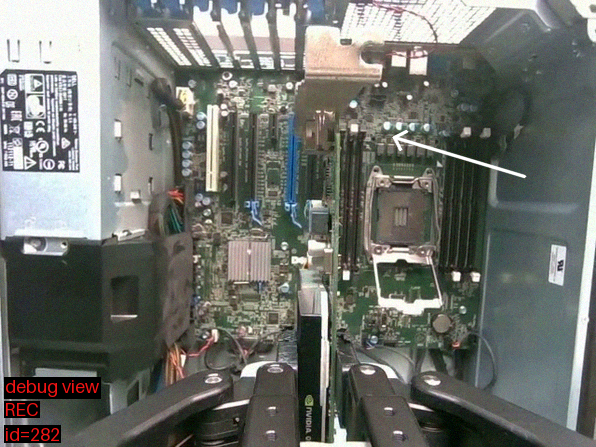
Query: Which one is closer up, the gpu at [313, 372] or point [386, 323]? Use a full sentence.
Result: Of the gpu at [313, 372] and point [386, 323], the shallower in depth is the gpu at [313, 372].
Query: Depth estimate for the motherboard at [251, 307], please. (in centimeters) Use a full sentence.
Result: The depth of the motherboard at [251, 307] is 39.4 centimetres.
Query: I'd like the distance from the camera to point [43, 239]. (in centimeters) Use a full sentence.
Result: The camera is separated from point [43, 239] by 24.0 centimetres.
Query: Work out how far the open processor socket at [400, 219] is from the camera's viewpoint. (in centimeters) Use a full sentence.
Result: The depth of the open processor socket at [400, 219] is 38.5 centimetres.
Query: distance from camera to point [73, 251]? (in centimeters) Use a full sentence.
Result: The depth of point [73, 251] is 24.0 centimetres.
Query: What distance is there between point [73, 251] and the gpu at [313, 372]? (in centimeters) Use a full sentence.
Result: The direct distance between point [73, 251] and the gpu at [313, 372] works out to 19.5 centimetres.
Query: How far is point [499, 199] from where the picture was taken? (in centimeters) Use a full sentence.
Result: The camera is separated from point [499, 199] by 36.8 centimetres.
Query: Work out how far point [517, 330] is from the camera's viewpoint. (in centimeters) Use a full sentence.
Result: The distance from the camera to point [517, 330] is 32.6 centimetres.
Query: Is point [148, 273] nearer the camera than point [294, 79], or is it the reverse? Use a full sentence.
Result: For point [148, 273] versus point [294, 79], closer to the camera is point [148, 273].
